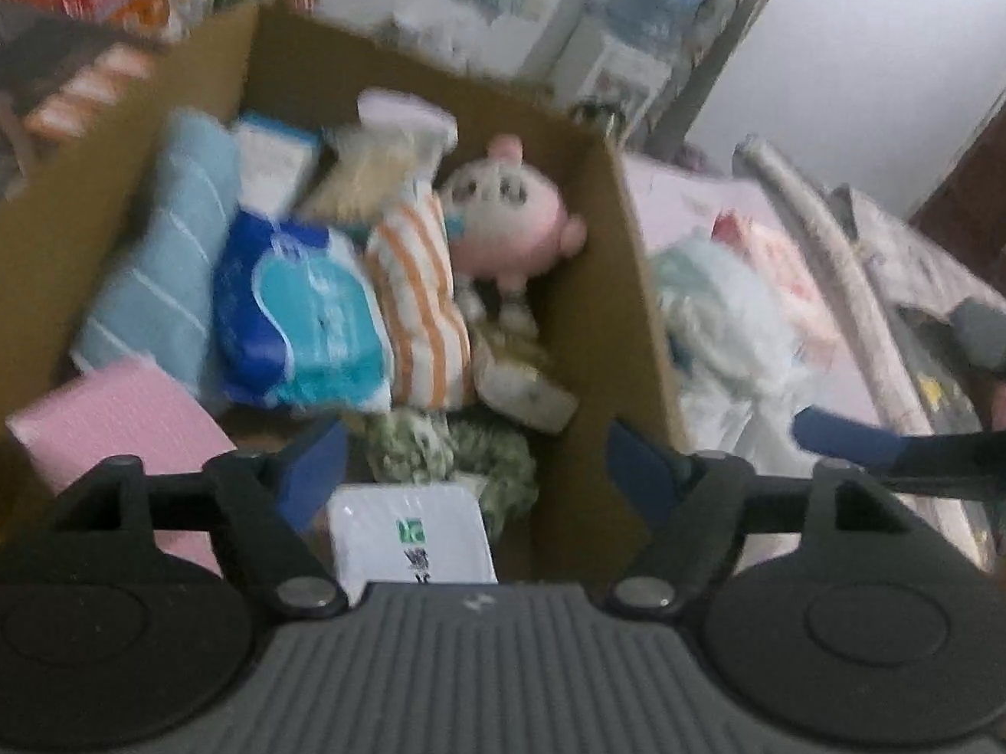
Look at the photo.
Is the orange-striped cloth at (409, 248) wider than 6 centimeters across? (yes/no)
no
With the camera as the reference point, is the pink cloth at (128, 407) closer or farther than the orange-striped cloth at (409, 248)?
closer
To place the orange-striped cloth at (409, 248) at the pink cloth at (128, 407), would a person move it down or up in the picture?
down
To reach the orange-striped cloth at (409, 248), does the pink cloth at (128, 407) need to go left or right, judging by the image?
right
